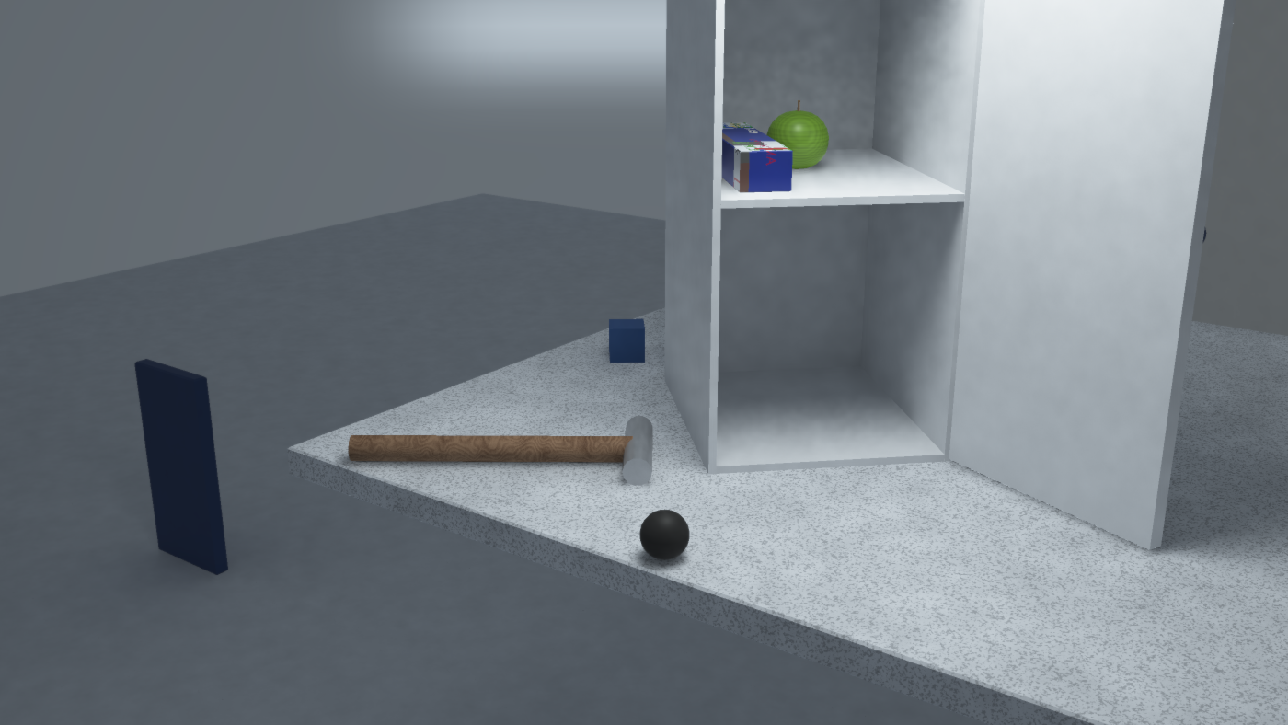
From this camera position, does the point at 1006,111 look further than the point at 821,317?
No

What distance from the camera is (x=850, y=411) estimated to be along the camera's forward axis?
1316 mm

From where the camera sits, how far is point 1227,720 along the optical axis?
0.802 meters

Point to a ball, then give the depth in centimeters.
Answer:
(664, 535), 99.1 centimeters

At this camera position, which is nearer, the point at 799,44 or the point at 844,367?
the point at 799,44

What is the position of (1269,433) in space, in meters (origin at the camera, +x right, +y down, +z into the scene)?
(0.627, 0.071, 1.276)

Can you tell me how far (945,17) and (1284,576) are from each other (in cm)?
55.6

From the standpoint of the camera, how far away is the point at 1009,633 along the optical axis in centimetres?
90.4

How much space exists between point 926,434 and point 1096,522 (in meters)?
0.220

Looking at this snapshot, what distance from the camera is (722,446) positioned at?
4.016 ft

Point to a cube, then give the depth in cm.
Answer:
(626, 340), 148.8 cm

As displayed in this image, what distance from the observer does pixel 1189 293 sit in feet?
3.149

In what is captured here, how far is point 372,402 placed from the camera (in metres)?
4.077

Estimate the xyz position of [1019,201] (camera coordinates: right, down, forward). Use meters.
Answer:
(0.319, -0.137, 1.079)

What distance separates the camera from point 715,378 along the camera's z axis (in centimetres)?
115.0

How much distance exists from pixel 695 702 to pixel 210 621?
1083 mm

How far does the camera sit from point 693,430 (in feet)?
4.112

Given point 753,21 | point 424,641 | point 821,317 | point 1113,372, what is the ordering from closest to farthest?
point 1113,372 → point 753,21 → point 821,317 → point 424,641

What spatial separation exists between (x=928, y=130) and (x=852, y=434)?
0.303 m
